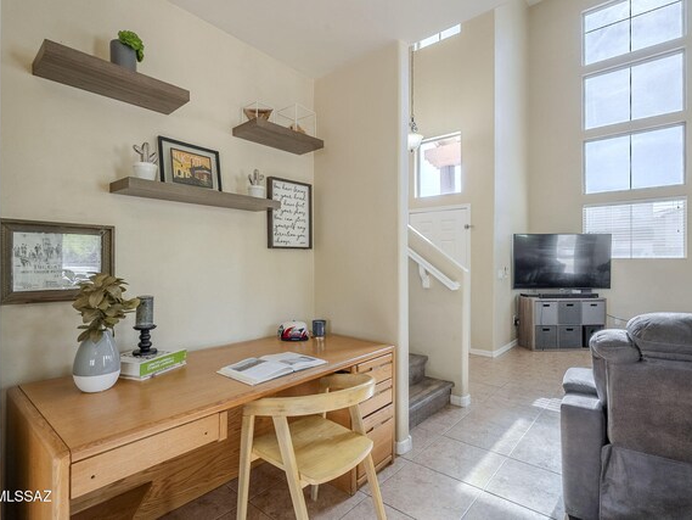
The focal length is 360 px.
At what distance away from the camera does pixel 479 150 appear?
504 cm

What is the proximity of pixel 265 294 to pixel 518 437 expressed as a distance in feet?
6.64

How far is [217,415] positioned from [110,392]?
42 centimetres

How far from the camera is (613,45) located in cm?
560

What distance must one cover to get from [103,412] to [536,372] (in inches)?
170

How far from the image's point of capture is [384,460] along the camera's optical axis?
6.88ft

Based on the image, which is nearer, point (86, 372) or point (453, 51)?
point (86, 372)

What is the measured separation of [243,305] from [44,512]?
4.35 feet

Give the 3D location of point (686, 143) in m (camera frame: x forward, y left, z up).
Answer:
(5.06, -4.64, 1.59)

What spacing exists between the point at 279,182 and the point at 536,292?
4936 millimetres

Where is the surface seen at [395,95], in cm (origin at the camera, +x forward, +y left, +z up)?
(219, -30, 100)

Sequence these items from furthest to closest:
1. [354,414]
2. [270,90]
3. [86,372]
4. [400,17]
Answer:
[270,90] → [400,17] → [354,414] → [86,372]

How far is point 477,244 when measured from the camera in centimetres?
507

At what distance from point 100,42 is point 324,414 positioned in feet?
6.92

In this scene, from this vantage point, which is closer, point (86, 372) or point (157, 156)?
point (86, 372)

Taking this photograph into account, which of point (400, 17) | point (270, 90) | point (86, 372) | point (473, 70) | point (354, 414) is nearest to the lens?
point (86, 372)

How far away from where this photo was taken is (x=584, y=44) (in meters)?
5.79

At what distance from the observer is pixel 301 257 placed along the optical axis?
8.41 ft

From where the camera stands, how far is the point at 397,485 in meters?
1.95

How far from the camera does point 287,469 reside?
4.28 feet

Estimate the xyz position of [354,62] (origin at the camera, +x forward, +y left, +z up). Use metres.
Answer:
(2.38, -0.05, 1.31)

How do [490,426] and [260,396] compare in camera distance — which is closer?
[260,396]

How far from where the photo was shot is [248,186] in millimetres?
2111
